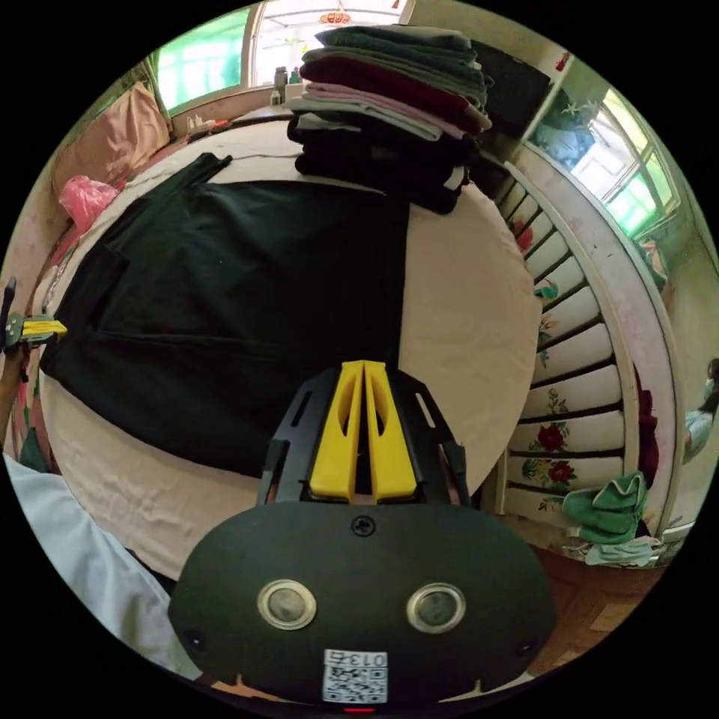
At what distance from the camera does point [228, 392] appear? Reply in plain English. About 169 millimetres from the camera.
At what distance from the camera does point [213, 304] appear? Reply in plain English. About 188 millimetres from the camera.
At what distance from the camera does point [334, 300] appear? Reply in plain English. About 211 millimetres from the camera.
At what distance from the camera does point [267, 409] appear? Reply in plain English. About 172 millimetres from the camera.
At what distance from the camera does point [172, 380] appear? Reply in plain English. About 161 millimetres from the camera.
At what distance from the camera does point [500, 328] appear? Reply in plain English. About 250 millimetres from the camera.
